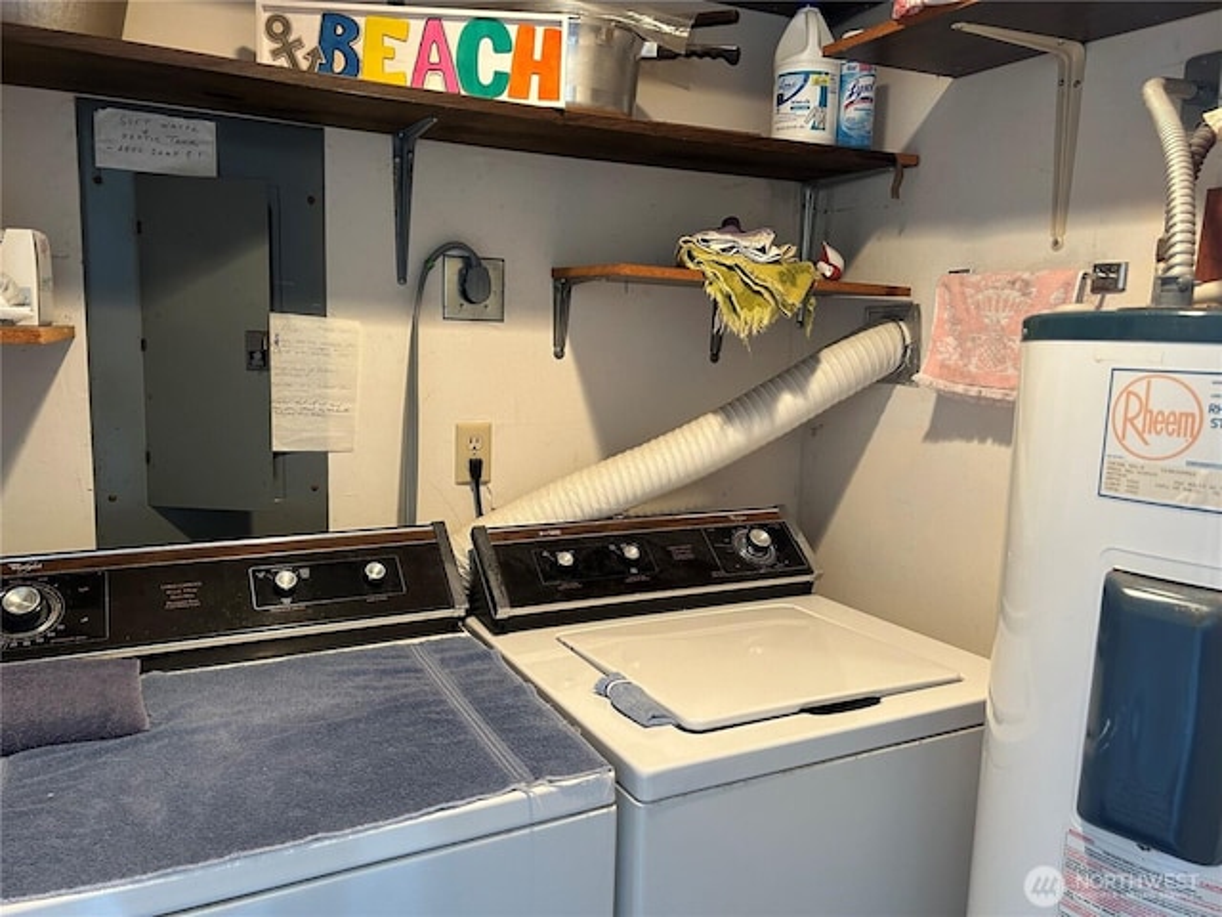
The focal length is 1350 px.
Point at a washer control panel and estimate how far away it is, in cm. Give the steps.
Pixel: (636, 564)
Edge pixels: (476, 575), (808, 553)
Apparent size = √((808 - 476)² + (575 - 553)²) = 333 px
Real size ≈ 60.5 cm
Depth = focal length · real size / apparent size = 1350 · 60.5 / 333 = 245.3 cm
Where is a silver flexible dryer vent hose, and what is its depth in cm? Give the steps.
Pixel: (707, 436)
Edge pixels: (459, 554), (909, 341)
Apparent size = √((909 - 459)² + (554 - 341)²) = 498 px
Real size ≈ 94.7 cm
Depth = focal length · real size / apparent size = 1350 · 94.7 / 498 = 256.7 cm
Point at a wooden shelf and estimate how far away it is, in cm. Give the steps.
Pixel: (671, 279)
Edge pixels: (552, 295), (911, 291)
Apparent size = √((911 - 552)² + (295 - 291)²) = 359 px
Real size ≈ 65.9 cm
Depth = focal length · real size / apparent size = 1350 · 65.9 / 359 = 247.8 cm
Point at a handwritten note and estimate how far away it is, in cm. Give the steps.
Pixel: (314, 383)
Edge pixels: (312, 316), (316, 451)
Apparent size = √((316 - 312)² + (451 - 316)²) = 135 px
Real size ≈ 24.6 cm
Depth = focal length · real size / apparent size = 1350 · 24.6 / 135 = 246.0 cm
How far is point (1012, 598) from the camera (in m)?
1.86
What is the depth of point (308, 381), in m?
2.44
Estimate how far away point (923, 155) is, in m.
2.62
